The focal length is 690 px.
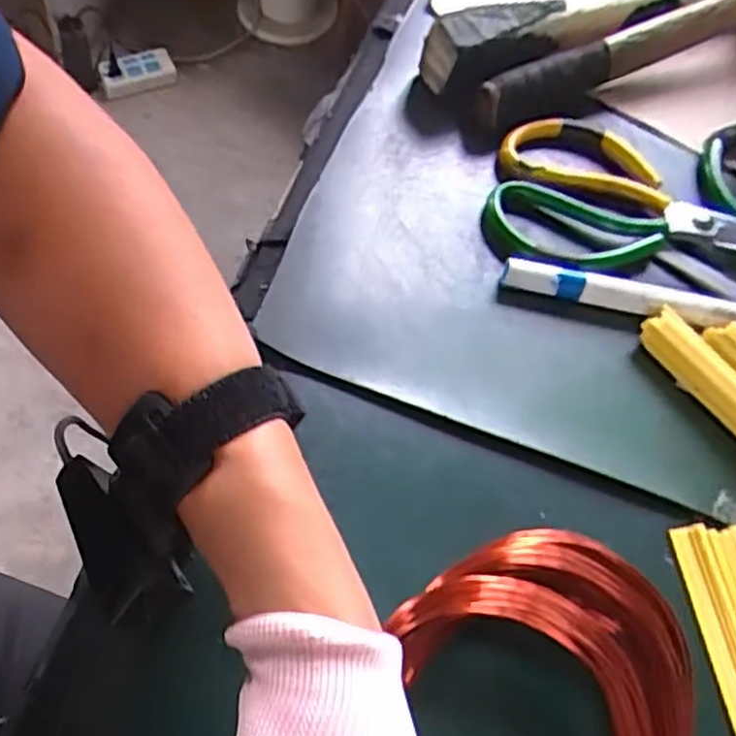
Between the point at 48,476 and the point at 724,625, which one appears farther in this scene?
the point at 48,476

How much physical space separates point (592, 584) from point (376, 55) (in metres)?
0.361

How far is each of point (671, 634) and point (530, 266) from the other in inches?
8.11

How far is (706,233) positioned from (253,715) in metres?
0.396

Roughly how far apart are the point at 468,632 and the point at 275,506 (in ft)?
0.430

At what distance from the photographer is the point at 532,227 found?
447 millimetres

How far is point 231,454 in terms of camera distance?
0.221m

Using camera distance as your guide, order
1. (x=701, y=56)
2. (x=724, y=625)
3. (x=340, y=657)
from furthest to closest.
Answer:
(x=701, y=56), (x=724, y=625), (x=340, y=657)

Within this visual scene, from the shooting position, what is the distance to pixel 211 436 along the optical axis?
222mm

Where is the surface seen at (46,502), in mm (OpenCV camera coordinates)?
(-524, 218, 1033)

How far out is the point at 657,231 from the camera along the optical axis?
1.488 feet

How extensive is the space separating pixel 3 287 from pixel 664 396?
33.8cm

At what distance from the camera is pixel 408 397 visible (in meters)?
0.370

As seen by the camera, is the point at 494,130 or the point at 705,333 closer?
the point at 705,333

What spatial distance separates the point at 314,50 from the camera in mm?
1617

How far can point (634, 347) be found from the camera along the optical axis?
420 mm

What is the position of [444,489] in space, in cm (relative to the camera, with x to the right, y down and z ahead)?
(3.6, 6.4, 35.7)

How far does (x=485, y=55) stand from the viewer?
48.4 cm

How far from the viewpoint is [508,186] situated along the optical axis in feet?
1.497

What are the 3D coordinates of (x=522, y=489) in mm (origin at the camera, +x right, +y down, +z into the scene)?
(74, 64, 359)

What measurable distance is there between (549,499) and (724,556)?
0.281ft

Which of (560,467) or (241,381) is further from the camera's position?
(560,467)

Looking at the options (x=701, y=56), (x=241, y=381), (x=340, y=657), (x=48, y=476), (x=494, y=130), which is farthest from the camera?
(x=48, y=476)
